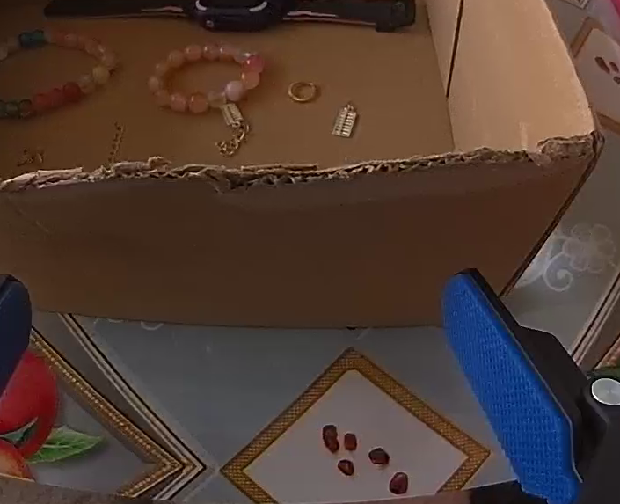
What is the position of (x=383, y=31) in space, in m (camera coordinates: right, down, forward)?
(0.037, -0.103, 0.240)

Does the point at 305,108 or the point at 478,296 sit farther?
the point at 305,108

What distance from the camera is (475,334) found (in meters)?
0.11

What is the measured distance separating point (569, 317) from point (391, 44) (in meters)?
0.15

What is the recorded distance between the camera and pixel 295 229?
109 mm

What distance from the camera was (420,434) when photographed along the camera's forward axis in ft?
0.55

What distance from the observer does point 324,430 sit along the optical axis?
16.9cm

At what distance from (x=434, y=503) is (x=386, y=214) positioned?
0.417 feet

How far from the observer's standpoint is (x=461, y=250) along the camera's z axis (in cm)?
12.1

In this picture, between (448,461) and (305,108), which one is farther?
(305,108)

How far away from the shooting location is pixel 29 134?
23.1 cm

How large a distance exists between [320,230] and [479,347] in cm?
4.0

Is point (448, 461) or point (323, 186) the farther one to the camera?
point (448, 461)

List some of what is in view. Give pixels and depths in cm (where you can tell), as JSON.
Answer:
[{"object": "smaller pink bead bracelet", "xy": [206, 77]}, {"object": "multicolored bead bracelet", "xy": [41, 83]}, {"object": "little silver charm", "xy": [346, 120], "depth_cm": 22.0}, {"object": "black wristwatch", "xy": [234, 2], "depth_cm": 24.1}, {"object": "small gold ring", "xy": [303, 90]}]

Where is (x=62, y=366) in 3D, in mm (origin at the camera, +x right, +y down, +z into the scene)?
(-88, 46, 182)

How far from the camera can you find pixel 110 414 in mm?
175

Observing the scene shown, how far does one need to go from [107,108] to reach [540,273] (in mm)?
198

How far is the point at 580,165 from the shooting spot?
91 millimetres
